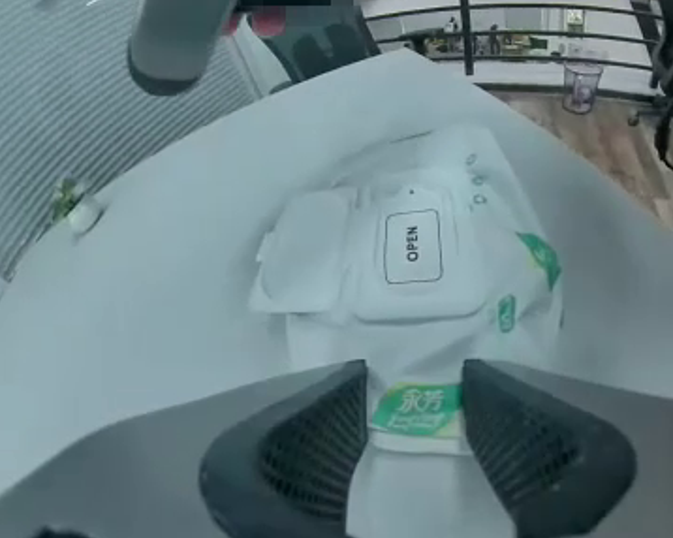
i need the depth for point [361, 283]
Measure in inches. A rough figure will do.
6 inches
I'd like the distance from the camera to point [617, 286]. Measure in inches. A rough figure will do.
4 inches
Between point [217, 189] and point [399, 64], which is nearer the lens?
point [217, 189]
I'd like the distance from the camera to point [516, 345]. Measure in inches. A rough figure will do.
4 inches
